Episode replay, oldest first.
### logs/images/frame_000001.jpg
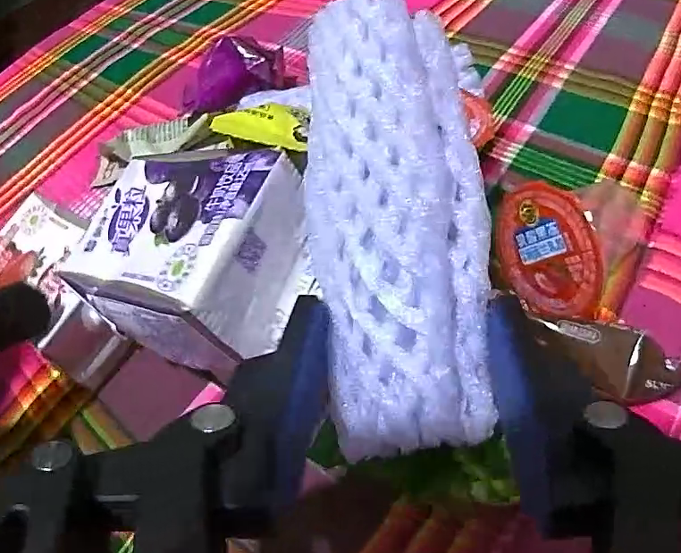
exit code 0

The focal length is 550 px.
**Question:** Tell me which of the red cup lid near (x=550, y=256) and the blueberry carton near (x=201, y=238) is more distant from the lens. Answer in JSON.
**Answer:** {"value": "red cup lid"}

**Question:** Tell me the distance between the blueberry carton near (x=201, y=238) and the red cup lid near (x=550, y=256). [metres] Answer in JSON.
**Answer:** {"value_m": 0.103}

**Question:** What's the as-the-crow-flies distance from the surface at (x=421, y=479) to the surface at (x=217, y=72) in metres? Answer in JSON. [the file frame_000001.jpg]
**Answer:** {"value_m": 0.207}

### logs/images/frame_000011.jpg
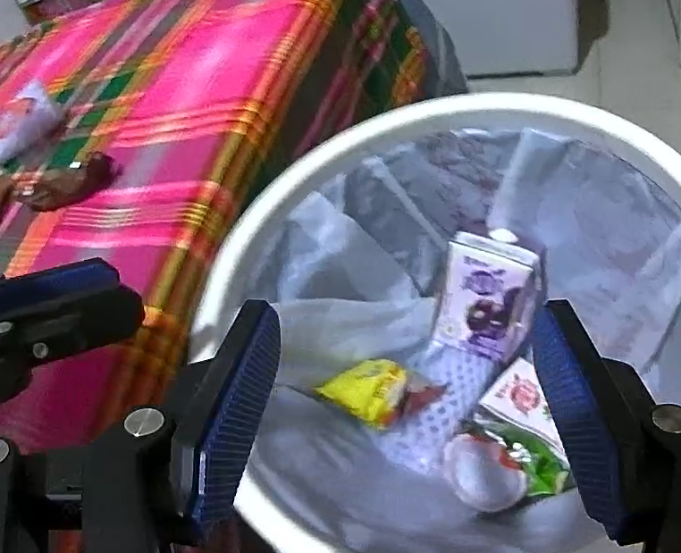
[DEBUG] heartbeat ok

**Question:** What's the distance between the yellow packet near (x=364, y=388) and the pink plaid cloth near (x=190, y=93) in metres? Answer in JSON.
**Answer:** {"value_m": 0.216}

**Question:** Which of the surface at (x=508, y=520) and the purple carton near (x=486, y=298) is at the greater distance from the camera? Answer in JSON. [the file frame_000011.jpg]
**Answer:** {"value": "purple carton near (x=486, y=298)"}

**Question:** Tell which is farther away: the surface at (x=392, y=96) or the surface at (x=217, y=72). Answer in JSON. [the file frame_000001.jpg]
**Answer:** {"value": "surface at (x=217, y=72)"}

